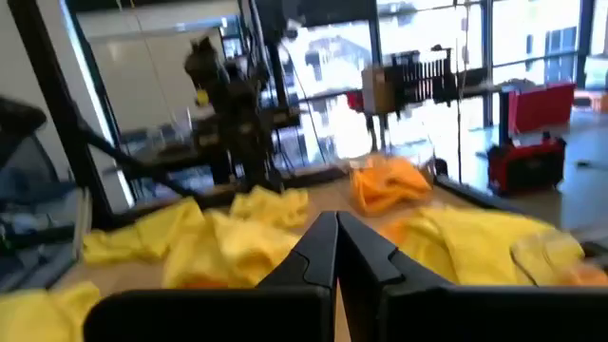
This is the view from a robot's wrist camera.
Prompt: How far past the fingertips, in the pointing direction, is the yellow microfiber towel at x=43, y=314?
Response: Still 0.150 m.

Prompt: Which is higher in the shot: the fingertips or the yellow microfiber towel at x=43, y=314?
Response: In the shot, the fingertips appear higher than the yellow microfiber towel at x=43, y=314.

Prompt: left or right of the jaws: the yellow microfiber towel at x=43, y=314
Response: Should be left.

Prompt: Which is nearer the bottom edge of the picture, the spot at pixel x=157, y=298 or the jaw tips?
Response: The spot at pixel x=157, y=298 is closer to the bottom edge than the jaw tips.

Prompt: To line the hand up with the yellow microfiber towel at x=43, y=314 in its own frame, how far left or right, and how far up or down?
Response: Go 0.288 m to the left and 0.196 m down.

